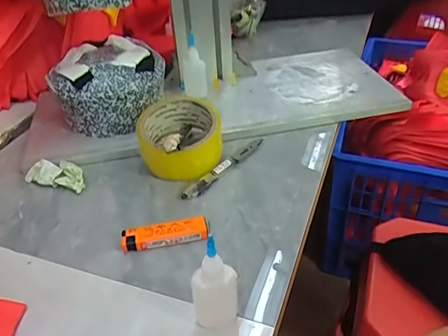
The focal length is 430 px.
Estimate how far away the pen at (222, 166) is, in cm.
48.8
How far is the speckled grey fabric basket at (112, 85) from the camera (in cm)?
56.5
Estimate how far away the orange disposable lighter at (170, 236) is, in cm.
40.6
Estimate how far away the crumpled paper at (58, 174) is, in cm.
49.0
